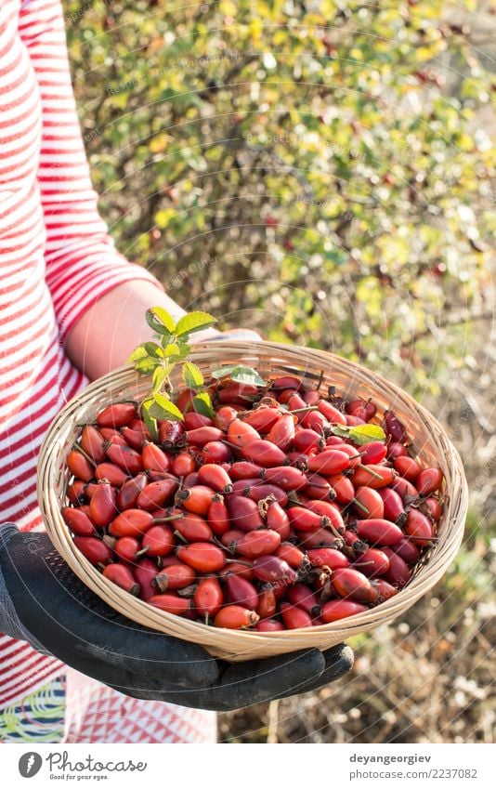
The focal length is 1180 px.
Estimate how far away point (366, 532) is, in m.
0.67
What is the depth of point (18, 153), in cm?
66.1
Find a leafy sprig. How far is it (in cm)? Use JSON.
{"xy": [173, 358], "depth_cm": 69.4}
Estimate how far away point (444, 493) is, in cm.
70.5
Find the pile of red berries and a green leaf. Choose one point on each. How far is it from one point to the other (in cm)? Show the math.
Pile of red berries: at (254, 506), depth: about 65.3 cm
Green leaf: at (360, 433), depth: about 69.6 cm
Gap in the image plane: about 7.4 cm
Depth gap = 69.6 - 65.3 = 4.3 cm
Distance = sqrt(gap in the image plane^2 + depth gap^2) = sqrt(7.4^2 + 4.3^2) = 8.6 cm
